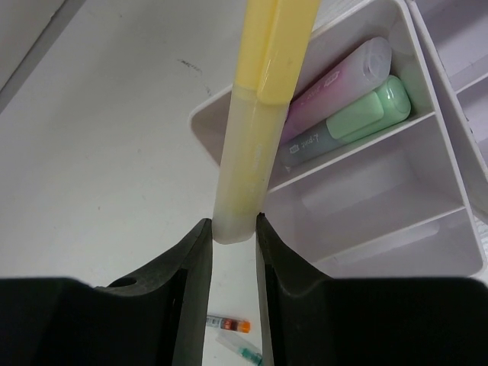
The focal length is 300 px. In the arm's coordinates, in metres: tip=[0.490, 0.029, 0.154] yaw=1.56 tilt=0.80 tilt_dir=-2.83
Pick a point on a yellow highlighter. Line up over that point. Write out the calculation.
Yellow highlighter: pixel (277, 30)
Spot straight below the gripper: (234, 224)
Gap right in the image ≈ 0.029 m
Gap up in the image ≈ 0.075 m
Image right, in the arm's axes = (cos(yaw), sin(yaw)) = (cos(1.56), sin(1.56)) = (0.011, 1.000)
Image up, in the arm's axes = (-sin(yaw), cos(yaw)) = (-1.000, 0.011)
Move = gap right × image right + gap up × image up = 0.029 × (0.011, 1.000) + 0.075 × (-1.000, 0.011) = (-0.075, 0.030) m
Target = tip + move = (0.490, 0.029) + (-0.075, 0.030) = (0.415, 0.059) m
Length of the move = √((-0.075)² + 0.030²) = 0.081 m
Lined up before the move (within 0.02 m)? 0.081 ≥ 0.02, so no
